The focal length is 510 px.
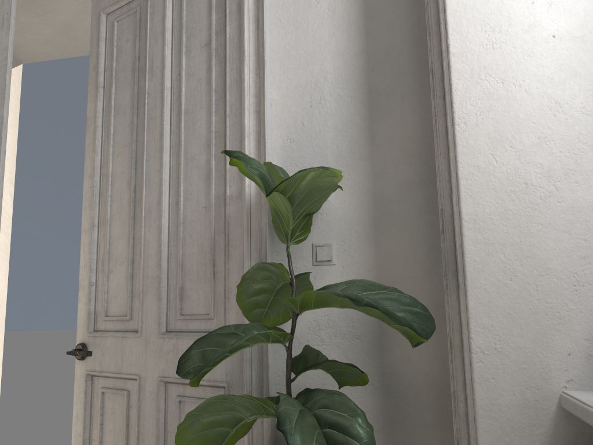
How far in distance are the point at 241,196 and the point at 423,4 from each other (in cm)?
97

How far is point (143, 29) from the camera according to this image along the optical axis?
2.43 metres

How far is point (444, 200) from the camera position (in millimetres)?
1483

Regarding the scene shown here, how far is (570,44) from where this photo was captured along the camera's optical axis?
1386 mm

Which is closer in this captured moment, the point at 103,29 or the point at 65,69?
the point at 103,29

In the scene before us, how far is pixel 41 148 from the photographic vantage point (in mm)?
39593

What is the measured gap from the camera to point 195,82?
2.17m

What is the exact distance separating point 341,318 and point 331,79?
2.86 feet

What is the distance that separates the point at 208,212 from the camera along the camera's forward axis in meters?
2.04

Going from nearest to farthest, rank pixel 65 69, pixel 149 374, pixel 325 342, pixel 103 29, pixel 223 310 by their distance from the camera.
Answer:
pixel 325 342
pixel 223 310
pixel 149 374
pixel 103 29
pixel 65 69

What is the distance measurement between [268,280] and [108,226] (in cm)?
113

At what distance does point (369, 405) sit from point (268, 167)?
0.86 meters

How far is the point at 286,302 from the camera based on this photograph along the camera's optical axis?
1375 millimetres

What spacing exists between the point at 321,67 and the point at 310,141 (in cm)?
29

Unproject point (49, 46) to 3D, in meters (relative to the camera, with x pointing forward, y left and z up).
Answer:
(3.24, 1.56, 1.14)

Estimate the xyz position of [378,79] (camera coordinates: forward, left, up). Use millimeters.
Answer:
(1863, -297, 536)

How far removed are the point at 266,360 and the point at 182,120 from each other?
1.07 meters

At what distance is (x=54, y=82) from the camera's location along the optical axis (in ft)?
125

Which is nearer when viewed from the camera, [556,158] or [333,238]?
[556,158]

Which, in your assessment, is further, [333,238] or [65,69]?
[65,69]

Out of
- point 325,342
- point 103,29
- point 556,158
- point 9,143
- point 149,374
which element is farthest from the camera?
point 9,143

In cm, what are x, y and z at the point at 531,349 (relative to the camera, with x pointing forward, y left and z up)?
(129, -59, -31)

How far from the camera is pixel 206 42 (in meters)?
2.16
